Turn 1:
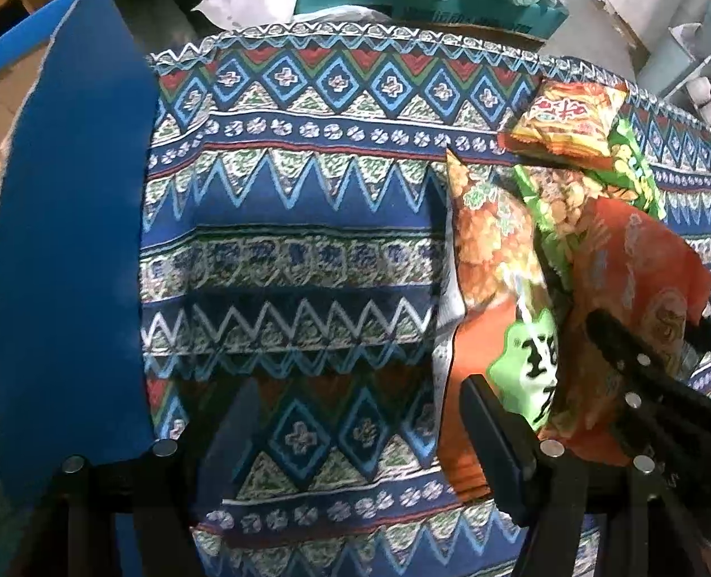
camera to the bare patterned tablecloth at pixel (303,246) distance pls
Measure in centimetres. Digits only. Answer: 17
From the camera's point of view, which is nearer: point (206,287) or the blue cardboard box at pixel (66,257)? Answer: blue cardboard box at pixel (66,257)
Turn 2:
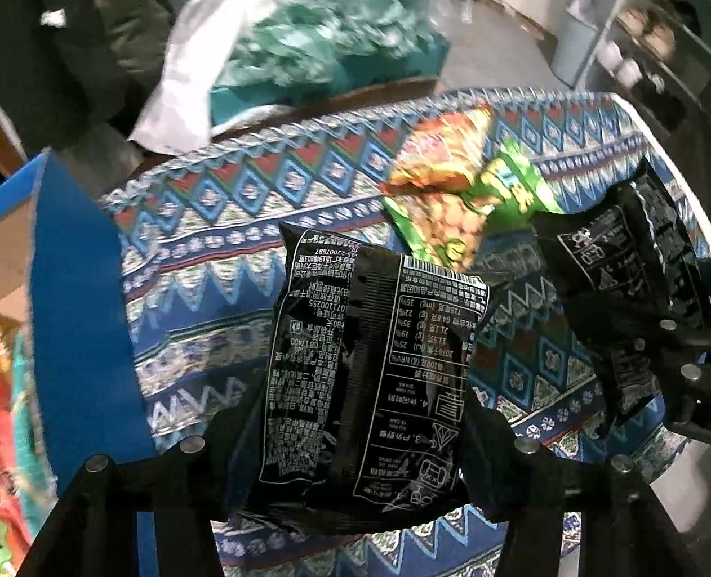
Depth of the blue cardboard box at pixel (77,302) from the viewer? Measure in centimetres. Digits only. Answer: 16
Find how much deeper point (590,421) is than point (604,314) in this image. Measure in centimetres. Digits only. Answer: 9
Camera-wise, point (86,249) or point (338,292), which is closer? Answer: point (338,292)
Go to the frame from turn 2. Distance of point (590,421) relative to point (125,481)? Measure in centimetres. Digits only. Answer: 28
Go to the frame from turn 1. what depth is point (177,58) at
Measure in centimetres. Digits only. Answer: 19
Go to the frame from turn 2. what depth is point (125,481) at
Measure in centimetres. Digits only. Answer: 6
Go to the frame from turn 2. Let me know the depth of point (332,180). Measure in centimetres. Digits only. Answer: 27
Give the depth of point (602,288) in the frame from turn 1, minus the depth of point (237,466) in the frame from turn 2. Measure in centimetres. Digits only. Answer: 7
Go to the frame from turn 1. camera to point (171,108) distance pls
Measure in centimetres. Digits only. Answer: 19
